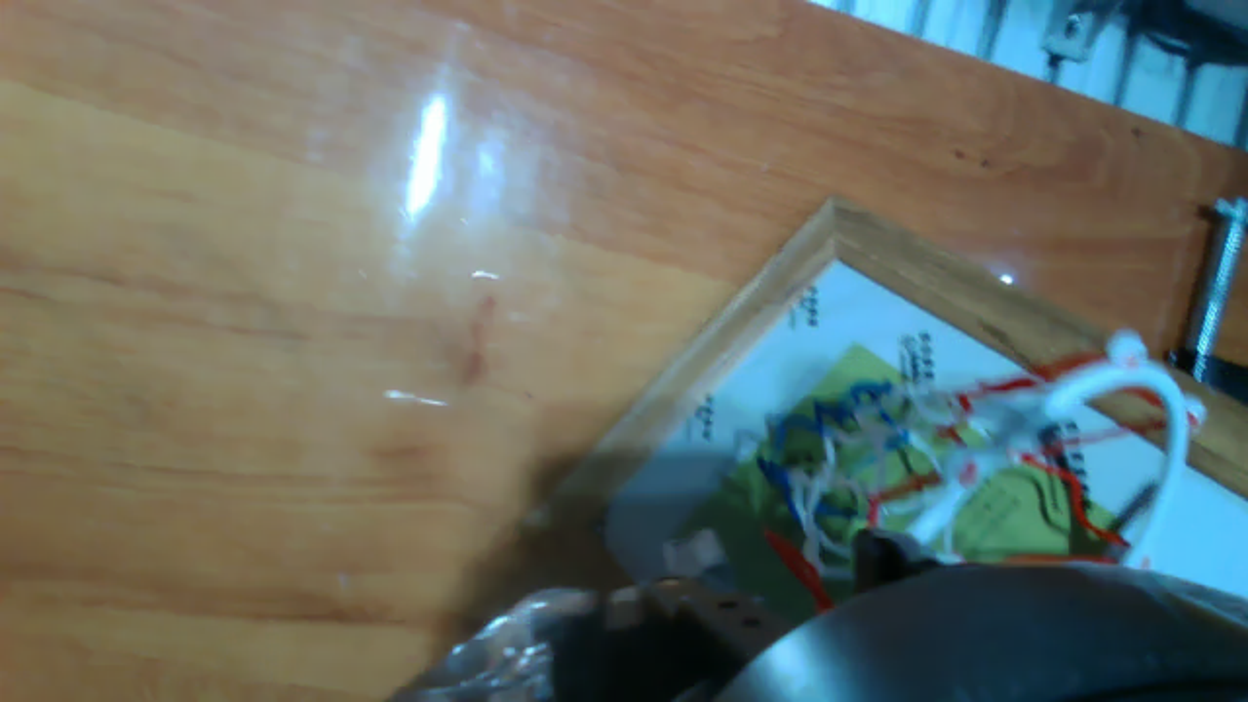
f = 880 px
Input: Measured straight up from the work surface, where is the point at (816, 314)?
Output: 41 millimetres
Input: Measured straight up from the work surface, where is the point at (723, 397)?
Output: 35 millimetres
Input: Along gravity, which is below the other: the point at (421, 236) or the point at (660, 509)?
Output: the point at (421, 236)
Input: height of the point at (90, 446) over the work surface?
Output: 0 millimetres
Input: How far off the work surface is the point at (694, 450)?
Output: 42 millimetres
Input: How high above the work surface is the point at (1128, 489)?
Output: 176 millimetres
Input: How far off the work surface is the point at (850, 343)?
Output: 63 millimetres
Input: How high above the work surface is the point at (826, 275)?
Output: 31 millimetres
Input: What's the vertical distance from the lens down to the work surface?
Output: 494 millimetres
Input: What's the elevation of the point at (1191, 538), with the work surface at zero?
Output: 201 millimetres
